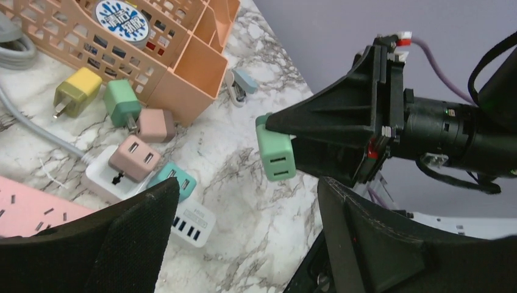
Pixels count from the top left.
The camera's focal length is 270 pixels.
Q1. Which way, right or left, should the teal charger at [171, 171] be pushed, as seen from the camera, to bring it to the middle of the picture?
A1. right

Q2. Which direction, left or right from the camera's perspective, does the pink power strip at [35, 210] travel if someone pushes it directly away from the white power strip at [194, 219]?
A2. left

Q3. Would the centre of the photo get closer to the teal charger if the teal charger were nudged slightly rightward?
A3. yes

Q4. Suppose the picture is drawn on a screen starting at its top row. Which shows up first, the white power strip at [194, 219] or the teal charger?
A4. the teal charger

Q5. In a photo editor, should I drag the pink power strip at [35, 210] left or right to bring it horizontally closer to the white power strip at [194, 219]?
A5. right

